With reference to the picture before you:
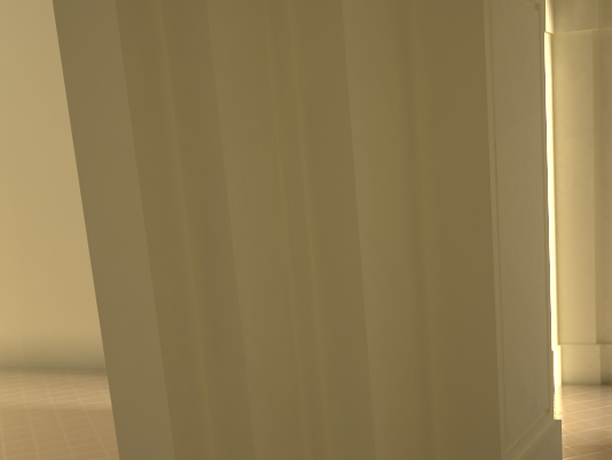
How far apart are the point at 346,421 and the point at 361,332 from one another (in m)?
0.55

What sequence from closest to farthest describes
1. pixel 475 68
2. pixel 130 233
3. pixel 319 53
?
pixel 130 233, pixel 319 53, pixel 475 68

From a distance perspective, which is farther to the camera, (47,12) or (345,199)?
(47,12)

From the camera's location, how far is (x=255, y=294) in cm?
529

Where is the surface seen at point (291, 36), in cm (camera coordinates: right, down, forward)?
(-7, -101, 570)

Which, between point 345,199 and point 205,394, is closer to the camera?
point 205,394

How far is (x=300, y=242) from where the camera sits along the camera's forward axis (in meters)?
5.68

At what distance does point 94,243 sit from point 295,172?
1191 millimetres

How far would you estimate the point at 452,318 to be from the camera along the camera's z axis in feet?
21.3

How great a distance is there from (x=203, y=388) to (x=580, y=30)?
6.55 m

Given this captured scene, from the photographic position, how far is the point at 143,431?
16.7ft

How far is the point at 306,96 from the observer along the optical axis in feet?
18.8

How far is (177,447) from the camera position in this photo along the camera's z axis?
198 inches

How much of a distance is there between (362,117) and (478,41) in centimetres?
102

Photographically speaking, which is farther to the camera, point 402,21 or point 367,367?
point 402,21

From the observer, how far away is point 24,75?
44.9 feet

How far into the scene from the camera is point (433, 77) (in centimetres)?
641

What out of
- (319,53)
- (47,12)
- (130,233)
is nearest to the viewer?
(130,233)

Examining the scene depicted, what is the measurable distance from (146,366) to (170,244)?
2.00 feet

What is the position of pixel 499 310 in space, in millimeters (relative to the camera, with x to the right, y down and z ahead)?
(1239, 503, 6421)

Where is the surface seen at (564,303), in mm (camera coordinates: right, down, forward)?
(2742, 754, 10569)

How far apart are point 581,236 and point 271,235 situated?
5816mm

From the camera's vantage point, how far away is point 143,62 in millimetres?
5022
